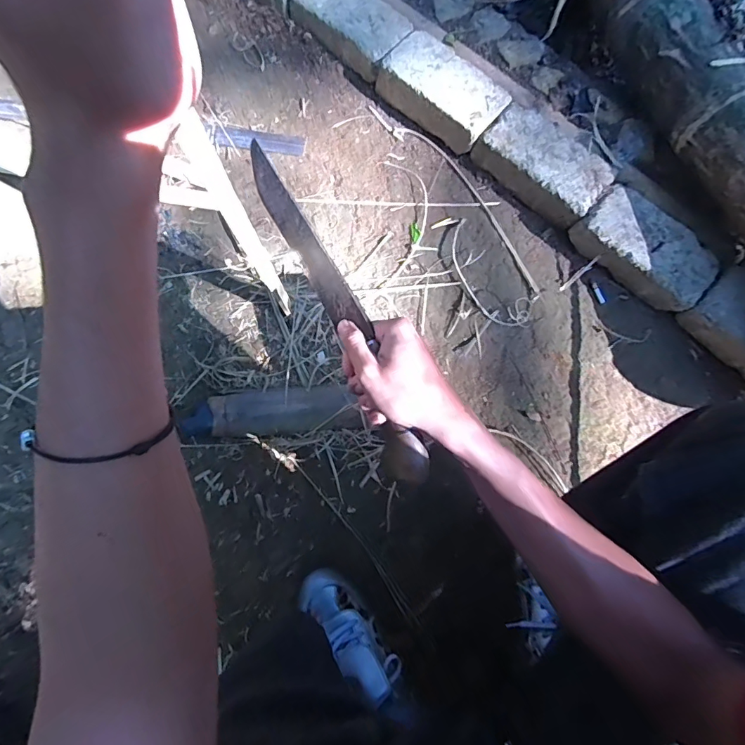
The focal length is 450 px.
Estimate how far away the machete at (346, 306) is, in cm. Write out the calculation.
Edges: (253, 139), (417, 483)
Physical span ≈ 35.1 cm
Apparent span = √((417 - 253)² + (483 - 139)²) = 381 px
Distance from the camera = focal length · physical span / apparent span = 450 · 35.1 / 381 = 41.5 cm
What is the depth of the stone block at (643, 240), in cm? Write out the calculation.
Edges: (591, 211), (703, 295)
Physical span ≈ 22.8 cm
Apparent span = √((703 - 591)² + (295 - 211)²) = 140 px
Distance from the camera = focal length · physical span / apparent span = 450 · 22.8 / 140 = 73.3 cm
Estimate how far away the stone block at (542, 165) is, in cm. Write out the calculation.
Edges: (491, 126), (595, 205)
Physical span ≈ 22.1 cm
Apparent span = √((595 - 491)² + (205 - 126)²) = 131 px
Distance from the camera = focal length · physical span / apparent span = 450 · 22.1 / 131 = 75.9 cm
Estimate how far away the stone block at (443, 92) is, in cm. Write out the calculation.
Edges: (389, 53), (488, 128)
Physical span ≈ 21.7 cm
Apparent span = √((488 - 389)² + (128 - 53)²) = 124 px
Distance from the camera = focal length · physical span / apparent span = 450 · 21.7 / 124 = 78.8 cm
